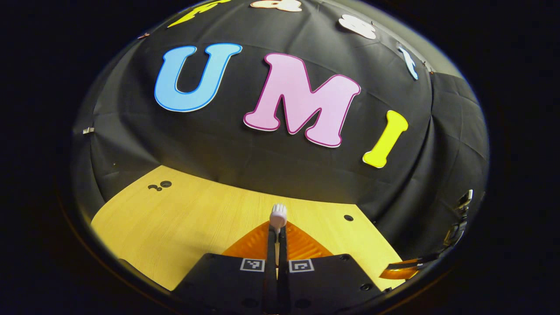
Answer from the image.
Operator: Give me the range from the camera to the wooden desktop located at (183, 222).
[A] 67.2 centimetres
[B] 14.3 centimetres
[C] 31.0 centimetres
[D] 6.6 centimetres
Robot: C
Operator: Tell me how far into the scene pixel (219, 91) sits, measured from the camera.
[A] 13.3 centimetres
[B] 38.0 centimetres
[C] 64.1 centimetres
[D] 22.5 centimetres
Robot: B
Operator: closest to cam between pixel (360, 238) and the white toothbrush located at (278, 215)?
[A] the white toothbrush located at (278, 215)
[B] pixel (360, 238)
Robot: A
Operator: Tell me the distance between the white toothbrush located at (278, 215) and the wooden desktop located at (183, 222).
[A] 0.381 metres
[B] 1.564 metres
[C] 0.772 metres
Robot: A
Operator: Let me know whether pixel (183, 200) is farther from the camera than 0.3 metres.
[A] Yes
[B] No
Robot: A
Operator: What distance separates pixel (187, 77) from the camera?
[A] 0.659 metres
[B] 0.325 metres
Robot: B
